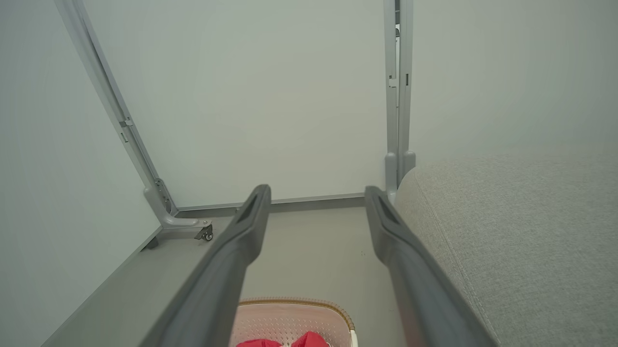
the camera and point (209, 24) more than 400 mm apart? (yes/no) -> Yes.
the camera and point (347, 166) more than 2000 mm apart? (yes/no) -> No.
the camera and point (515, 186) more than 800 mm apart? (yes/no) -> No.
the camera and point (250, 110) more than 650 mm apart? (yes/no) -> Yes.
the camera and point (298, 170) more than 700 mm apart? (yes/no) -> Yes.
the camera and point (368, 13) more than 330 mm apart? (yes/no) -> Yes.
